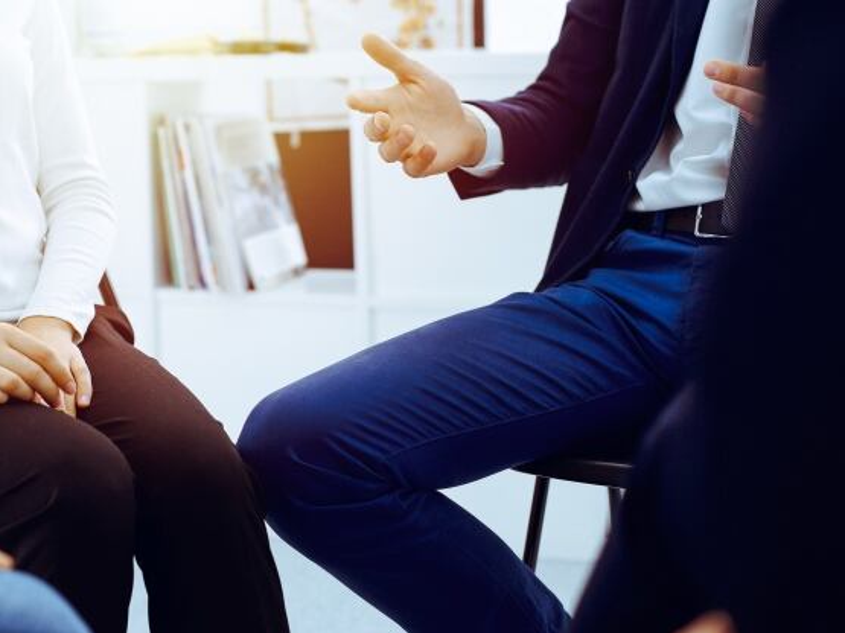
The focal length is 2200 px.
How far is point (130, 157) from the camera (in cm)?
369.4
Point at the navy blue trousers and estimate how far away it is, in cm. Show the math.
Pixel: (472, 429)
Opposite edges: (349, 585), (682, 238)
Size in the image = sqrt((682 - 349)^2 + (585 - 238)^2) = 481 px
True size: about 53.3 cm
Distance from the camera = focal length * true size / size in the image = 2200 * 53.3 / 481 = 243.8 cm
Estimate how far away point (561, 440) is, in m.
2.410
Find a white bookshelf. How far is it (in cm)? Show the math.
Pixel: (326, 308)
Opposite edges: (79, 70), (605, 508)
Size in the image = sqrt((605 - 79)^2 + (508 - 70)^2) = 684 px
True size: about 113.5 cm
Distance from the camera = focal length * true size / size in the image = 2200 * 113.5 / 684 = 365.1 cm
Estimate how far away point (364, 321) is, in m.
3.616
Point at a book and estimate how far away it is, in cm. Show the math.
Pixel: (226, 206)
Opposite edges: (198, 117), (250, 288)
Size in the image = sqrt((250 - 198)^2 + (288 - 117)^2) = 179 px
True size: about 29.8 cm
Distance from the camera = focal length * true size / size in the image = 2200 * 29.8 / 179 = 366.3 cm
